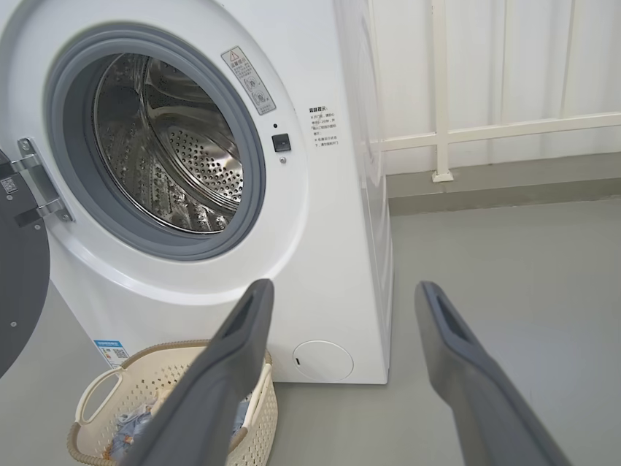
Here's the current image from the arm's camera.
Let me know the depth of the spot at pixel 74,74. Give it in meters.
about 0.474m
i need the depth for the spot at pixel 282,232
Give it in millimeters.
about 529mm
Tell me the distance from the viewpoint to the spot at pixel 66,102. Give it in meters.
about 0.503m
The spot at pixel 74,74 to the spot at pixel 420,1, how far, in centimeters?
about 95.2cm
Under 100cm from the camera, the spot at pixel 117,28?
yes
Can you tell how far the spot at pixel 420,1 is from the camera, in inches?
about 40.5in
